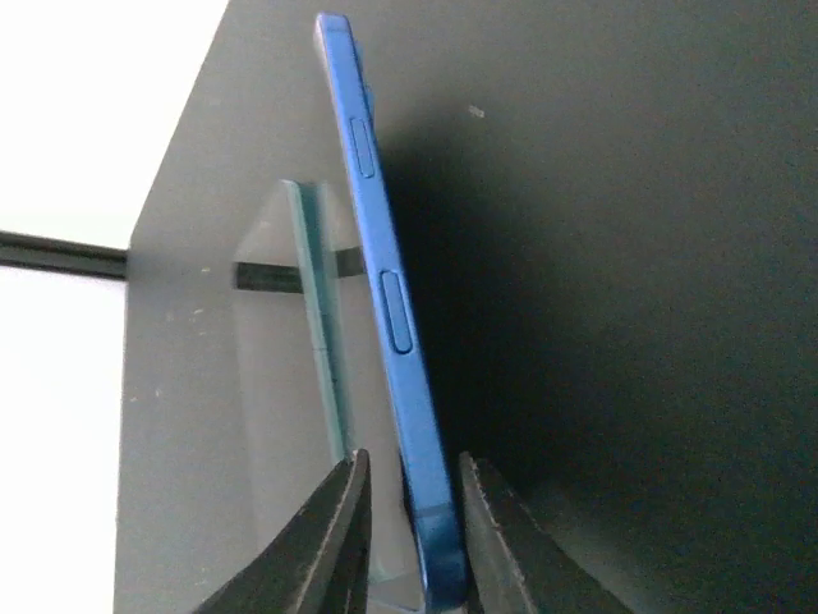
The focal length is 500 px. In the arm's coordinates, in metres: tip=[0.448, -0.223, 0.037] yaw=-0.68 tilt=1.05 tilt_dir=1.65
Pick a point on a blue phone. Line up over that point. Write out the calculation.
Blue phone: pixel (441, 555)
Spot straight below the gripper: (496, 477)
Error right in the picture ≈ 0.013 m (measured parallel to the ground, though from here the point appears left of the landing spot)
Error up in the picture ≈ -0.010 m
Picture right, in the arm's axes = (cos(yaw), sin(yaw)) = (cos(-0.68), sin(-0.68)) = (0.778, -0.629)
Picture up, in the arm's axes = (-sin(yaw), cos(yaw)) = (0.629, 0.778)
Move = error right * picture right + error up * picture up = 0.013 * (0.778, -0.629) + (-0.010) * (0.629, 0.778) = (0.004, -0.016) m
Goal = tip + move = (0.448, -0.223) + (0.004, -0.016) = (0.452, -0.239) m
Distance to move = sqrt(0.004^2 + (-0.016)^2) = 0.016 m
Lined up to begin with (within 0.02 m)? 0.016 < 0.02, so yes
